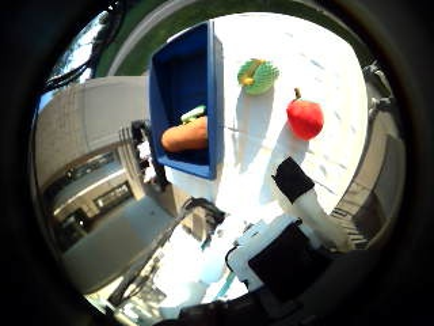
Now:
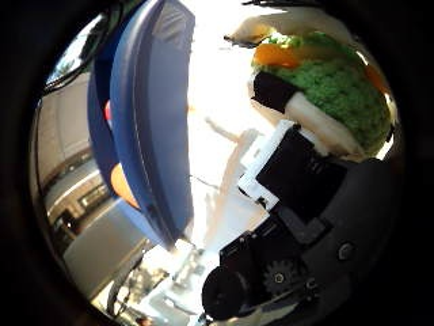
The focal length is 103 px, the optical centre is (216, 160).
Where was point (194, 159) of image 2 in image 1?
[227, 116]
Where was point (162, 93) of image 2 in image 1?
[217, 79]
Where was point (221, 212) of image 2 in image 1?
[243, 151]
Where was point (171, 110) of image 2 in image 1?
[219, 87]
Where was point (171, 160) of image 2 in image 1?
[218, 109]
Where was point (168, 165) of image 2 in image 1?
[218, 110]
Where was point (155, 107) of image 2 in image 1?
[216, 83]
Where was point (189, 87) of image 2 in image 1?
[224, 80]
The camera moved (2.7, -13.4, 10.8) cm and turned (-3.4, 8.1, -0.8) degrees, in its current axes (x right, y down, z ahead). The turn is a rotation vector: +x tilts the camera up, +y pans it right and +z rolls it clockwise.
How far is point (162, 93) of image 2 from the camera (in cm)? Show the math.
Match in image 1: (217, 79)
Lens distortion: too large to triangulate
Depth ≈ 7.3 cm
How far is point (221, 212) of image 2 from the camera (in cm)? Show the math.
Match in image 1: (243, 151)
Lens distortion: small
Corrected for the turn = (243, 151) rotated by (3.4, -8.1, 0.8) degrees = (228, 145)
Disparity in y = 145 − 212 = -67 px
Pixels from centre = 145 − 160 = -15 px
Depth = (focal length × move down − pixels from centre × move ahead) / disparity = (103 × (-13.4) − (-15) × 10.8) / (-67) = (-1380.2 − (-162)) / (-67) = -1218.2 / (-67) = 18.2 cm
